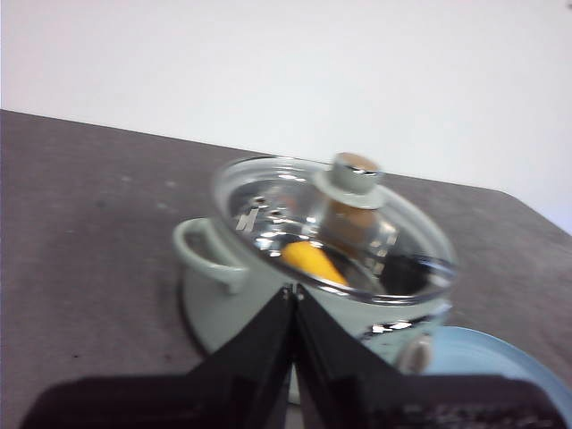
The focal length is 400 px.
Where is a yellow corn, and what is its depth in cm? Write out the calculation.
Pixel: (313, 262)
Endpoints: (285, 247), (339, 272)
Span in pixels = √((339 - 285)² + (272 - 247)²) = 60 px
True span ≈ 6.1 cm
Depth = focal length · true span / span in pixels = 400 · 6.1 / 60 = 40.7 cm
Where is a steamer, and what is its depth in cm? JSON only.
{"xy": [223, 294], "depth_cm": 31.5}
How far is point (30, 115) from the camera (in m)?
0.690
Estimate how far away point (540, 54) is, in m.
0.918
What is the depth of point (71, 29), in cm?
64.3
